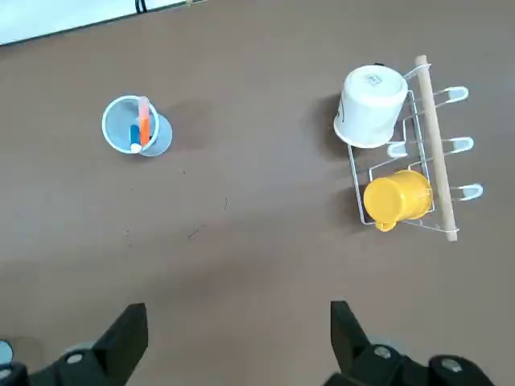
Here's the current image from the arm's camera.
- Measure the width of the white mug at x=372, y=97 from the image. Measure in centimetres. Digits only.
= 8.4
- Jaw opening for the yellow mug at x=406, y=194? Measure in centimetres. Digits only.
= 6.6
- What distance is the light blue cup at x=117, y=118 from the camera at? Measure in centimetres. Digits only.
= 50.5
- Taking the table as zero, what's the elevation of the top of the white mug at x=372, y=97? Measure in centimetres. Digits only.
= 15.6
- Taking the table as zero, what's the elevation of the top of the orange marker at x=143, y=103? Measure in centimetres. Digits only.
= 11.4
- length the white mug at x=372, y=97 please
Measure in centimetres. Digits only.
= 12.1
